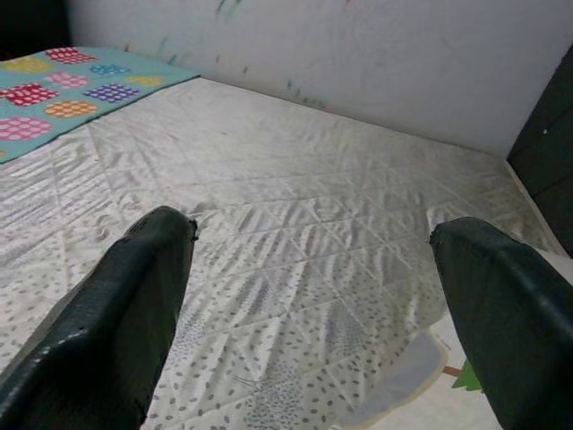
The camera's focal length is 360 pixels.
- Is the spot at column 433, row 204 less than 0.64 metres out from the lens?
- no
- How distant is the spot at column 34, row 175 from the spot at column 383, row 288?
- approximately 0.717 metres
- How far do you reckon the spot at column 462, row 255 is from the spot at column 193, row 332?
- approximately 0.469 metres
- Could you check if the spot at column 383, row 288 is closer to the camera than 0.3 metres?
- no
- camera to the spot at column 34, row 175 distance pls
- approximately 0.732 metres
